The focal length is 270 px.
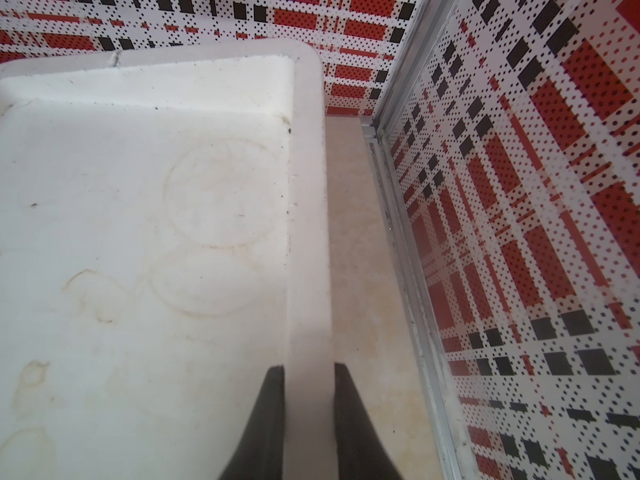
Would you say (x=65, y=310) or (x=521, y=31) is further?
(x=521, y=31)

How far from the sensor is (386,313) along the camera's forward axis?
41.4 centimetres

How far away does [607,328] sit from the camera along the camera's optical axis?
0.815ft

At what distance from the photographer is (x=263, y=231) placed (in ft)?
0.425

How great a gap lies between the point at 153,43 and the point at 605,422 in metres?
0.711

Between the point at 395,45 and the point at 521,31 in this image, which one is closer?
the point at 521,31

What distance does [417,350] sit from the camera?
0.421 m

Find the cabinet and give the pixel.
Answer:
(309, 249)

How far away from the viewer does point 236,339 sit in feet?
0.367

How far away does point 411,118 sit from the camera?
0.511 meters

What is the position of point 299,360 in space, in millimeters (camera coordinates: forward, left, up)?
(86, 7, -36)

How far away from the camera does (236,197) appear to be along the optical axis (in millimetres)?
136

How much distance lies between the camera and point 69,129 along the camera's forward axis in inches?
5.74

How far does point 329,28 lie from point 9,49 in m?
0.510

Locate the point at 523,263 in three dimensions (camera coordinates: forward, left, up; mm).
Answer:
(320, -227, -24)

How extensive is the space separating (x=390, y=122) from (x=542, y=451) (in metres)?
0.524

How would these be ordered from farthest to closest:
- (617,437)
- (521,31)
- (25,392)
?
(521,31) → (617,437) → (25,392)

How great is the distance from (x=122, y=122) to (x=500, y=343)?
438 millimetres
